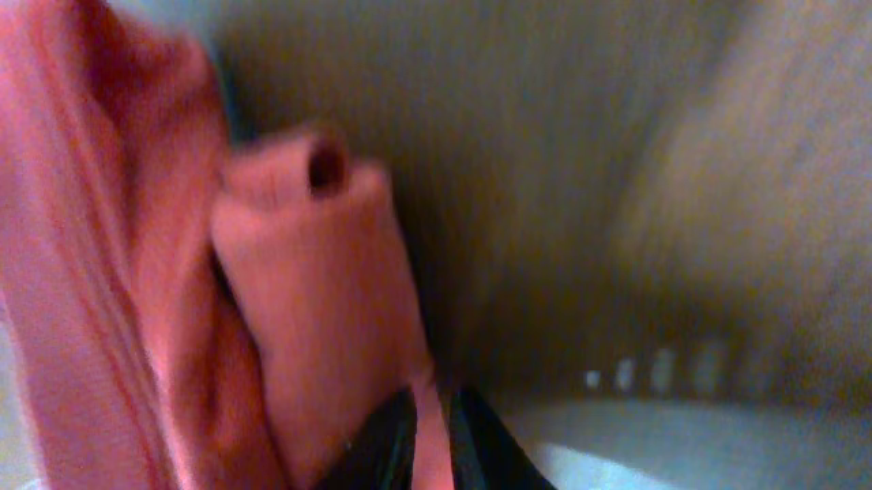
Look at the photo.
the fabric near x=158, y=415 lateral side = left
